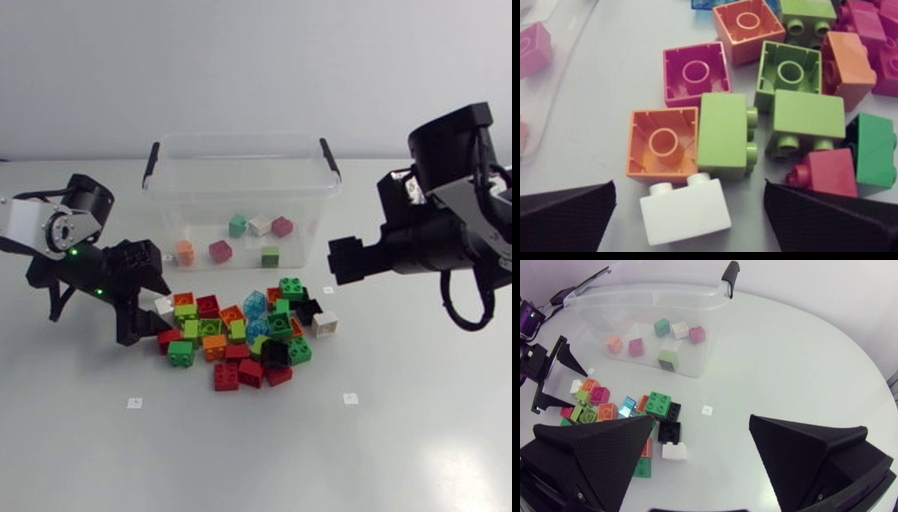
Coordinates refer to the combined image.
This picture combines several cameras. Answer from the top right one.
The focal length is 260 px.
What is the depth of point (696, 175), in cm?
9.9
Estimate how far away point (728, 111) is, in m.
0.104
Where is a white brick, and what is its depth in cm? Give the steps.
Position in the image: (685, 211)
Edge pixels: (642, 218), (724, 198)
Size in the image = √((724 − 642)² + (218 − 198)²) = 84 px
Actual size ≈ 3.2 cm
Distance = focal length × actual size ÷ size in the image = 260 × 3.2 ÷ 84 = 9.9 cm
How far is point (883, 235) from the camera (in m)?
0.037
